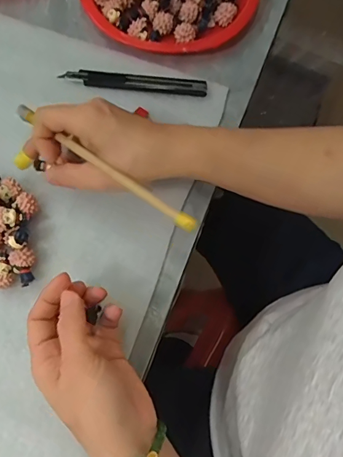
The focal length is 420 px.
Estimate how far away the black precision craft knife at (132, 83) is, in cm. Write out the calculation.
Opposite edges: (58, 75), (207, 88)
Actual size across the view ≈ 14.2 cm
Apparent size = √((207 - 58)² + (88 - 75)²) = 150 px
Depth = focal length · actual size / apparent size = 420 · 14.2 / 150 = 39.8 cm
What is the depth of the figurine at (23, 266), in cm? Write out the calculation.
Opposite edges: (23, 246), (23, 286)
Actual size across the view ≈ 3.3 cm
Apparent size = 286 - 246 = 40 px
Depth = focal length · actual size / apparent size = 420 · 3.3 / 40 = 34.6 cm
